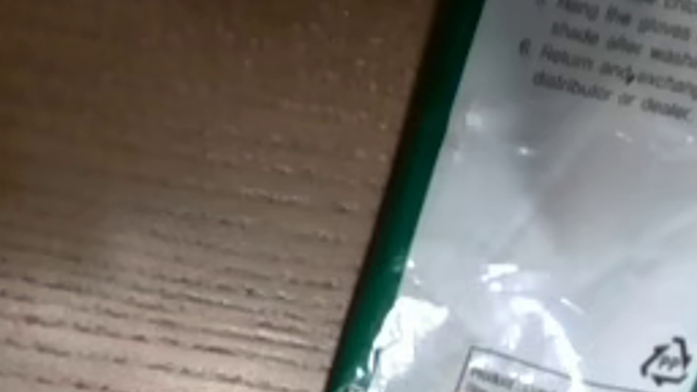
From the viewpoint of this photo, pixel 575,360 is 13.8 centimeters away.
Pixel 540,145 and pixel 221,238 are 4.9 centimeters apart.
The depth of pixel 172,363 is 14.1 centimeters.
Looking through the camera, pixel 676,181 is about 13.2 centimeters away.
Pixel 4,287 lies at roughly 13.5 centimeters from the camera.
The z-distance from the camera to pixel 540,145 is 13.0 centimeters.
